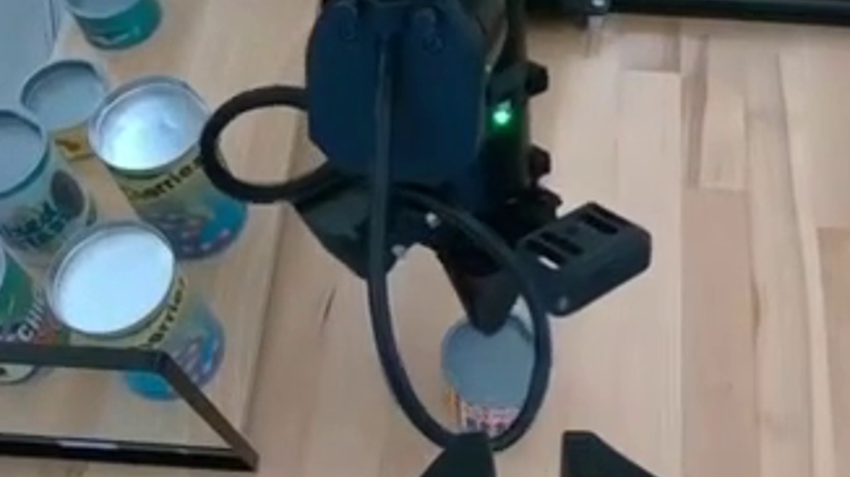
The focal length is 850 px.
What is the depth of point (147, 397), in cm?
51.7
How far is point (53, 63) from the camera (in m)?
0.59
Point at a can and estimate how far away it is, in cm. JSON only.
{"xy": [155, 113], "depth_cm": 48.8}
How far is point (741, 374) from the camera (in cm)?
55.1
